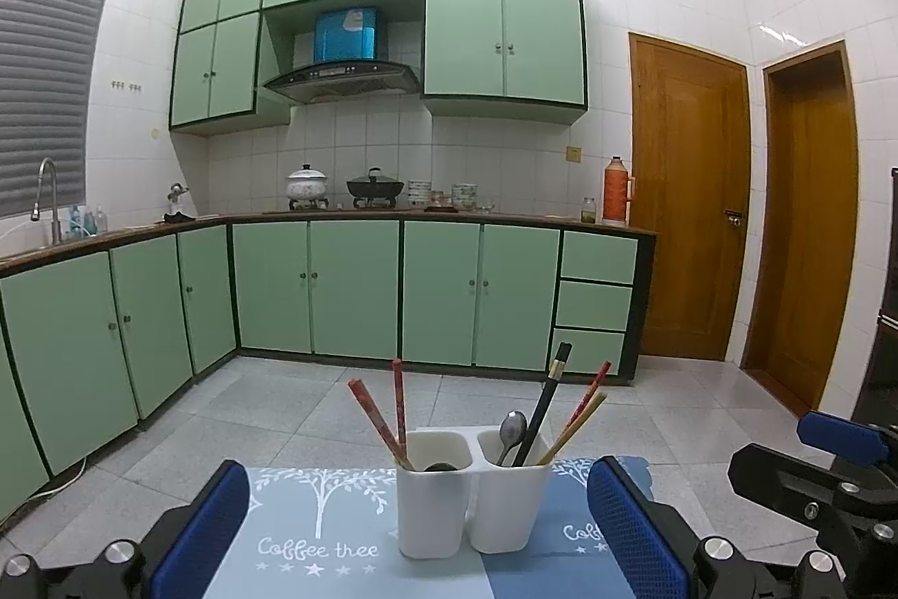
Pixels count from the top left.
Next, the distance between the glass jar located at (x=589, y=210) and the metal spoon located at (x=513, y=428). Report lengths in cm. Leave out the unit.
170

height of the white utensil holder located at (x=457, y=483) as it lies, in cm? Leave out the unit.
12

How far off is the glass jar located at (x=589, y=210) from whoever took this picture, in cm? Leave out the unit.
181

